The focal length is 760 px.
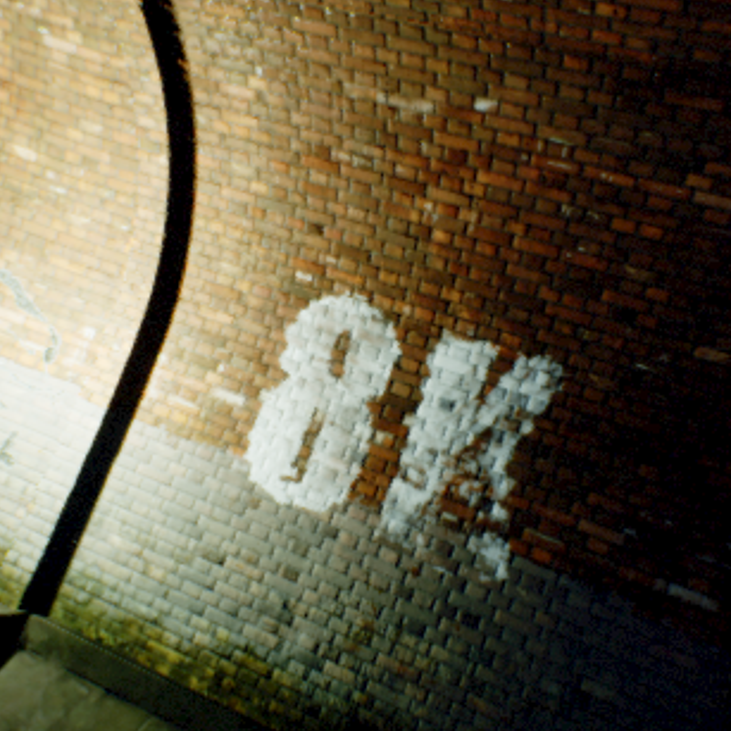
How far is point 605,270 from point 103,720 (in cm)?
434

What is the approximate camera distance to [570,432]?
507cm

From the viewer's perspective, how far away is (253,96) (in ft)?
16.9

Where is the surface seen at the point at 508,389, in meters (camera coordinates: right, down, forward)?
(0.97, 0.17, 5.19)

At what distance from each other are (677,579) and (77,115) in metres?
5.38

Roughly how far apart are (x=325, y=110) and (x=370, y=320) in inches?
57.1

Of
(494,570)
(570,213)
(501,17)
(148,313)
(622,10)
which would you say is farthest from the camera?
(148,313)

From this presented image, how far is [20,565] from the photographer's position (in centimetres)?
550

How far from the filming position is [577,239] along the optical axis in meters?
4.78

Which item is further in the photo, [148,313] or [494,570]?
[148,313]

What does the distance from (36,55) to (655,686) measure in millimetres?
6063

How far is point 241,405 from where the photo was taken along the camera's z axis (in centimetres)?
569

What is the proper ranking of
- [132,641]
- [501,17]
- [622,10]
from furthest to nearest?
[132,641], [501,17], [622,10]

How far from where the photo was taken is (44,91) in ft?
19.0

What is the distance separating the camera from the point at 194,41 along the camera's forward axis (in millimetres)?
5056

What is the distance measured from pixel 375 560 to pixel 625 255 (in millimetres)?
2574

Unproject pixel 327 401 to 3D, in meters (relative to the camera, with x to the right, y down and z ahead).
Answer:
(-0.27, 0.26, 5.53)

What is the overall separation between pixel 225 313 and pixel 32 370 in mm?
1688

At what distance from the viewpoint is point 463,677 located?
16.1 feet

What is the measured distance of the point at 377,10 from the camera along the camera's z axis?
414 centimetres

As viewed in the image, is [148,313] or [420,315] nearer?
[420,315]

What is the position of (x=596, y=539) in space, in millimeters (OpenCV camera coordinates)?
(1498, 1130, 4933)

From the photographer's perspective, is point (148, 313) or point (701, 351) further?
point (148, 313)
